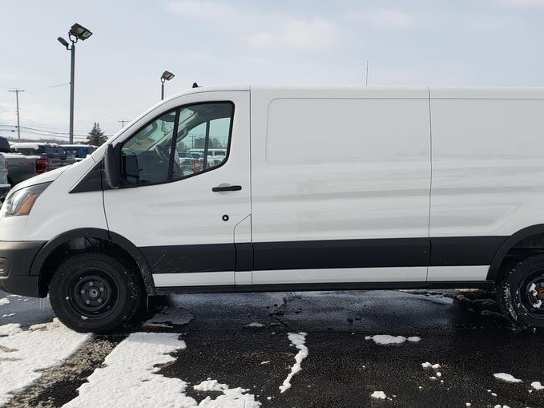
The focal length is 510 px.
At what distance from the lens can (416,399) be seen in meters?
3.34

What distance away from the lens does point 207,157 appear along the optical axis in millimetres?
4497

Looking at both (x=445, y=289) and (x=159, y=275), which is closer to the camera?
(x=159, y=275)

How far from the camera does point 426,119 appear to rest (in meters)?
4.34

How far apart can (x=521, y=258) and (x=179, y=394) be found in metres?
3.17

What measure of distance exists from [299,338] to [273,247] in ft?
2.77

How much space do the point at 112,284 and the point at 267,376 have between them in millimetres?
1779

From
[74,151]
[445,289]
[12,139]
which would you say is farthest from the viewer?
[12,139]

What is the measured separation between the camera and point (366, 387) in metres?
3.54

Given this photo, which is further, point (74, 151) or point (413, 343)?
point (74, 151)

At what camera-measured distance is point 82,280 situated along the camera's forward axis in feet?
15.5

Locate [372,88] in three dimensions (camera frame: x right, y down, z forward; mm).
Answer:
(893, -1019, 4421)

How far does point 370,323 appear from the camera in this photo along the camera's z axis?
4917 mm

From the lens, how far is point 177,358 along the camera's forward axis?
414cm

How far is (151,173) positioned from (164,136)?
0.34 meters

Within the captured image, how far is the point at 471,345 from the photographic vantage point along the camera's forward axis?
426 cm

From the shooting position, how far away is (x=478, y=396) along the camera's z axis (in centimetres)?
334

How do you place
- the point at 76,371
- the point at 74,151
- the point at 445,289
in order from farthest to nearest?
1. the point at 74,151
2. the point at 445,289
3. the point at 76,371

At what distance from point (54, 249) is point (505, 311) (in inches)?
161

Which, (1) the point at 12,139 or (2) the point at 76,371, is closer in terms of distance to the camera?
(2) the point at 76,371

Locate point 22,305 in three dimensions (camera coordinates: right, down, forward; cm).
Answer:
(-264, 108, 576)

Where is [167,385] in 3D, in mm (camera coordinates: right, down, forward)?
(-712, 1254, 3655)

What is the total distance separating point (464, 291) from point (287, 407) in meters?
3.51
